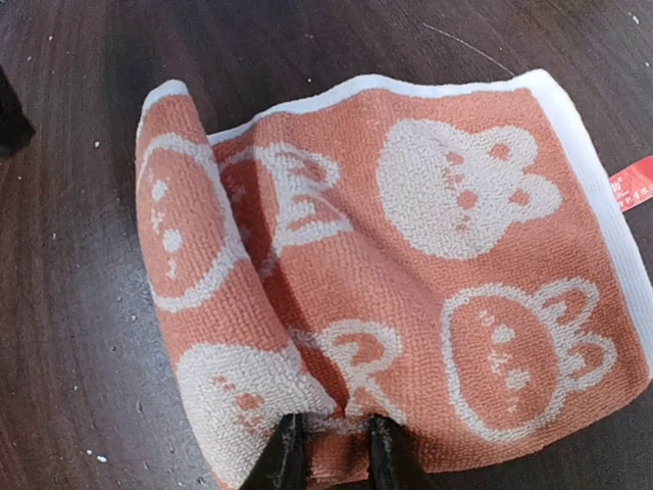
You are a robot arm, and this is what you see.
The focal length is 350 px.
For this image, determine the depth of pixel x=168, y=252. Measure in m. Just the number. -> 0.085
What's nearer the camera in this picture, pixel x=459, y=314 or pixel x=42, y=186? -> pixel x=459, y=314
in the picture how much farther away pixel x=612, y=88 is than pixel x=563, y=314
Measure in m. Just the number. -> 0.040
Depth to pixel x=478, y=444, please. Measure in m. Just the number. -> 0.081
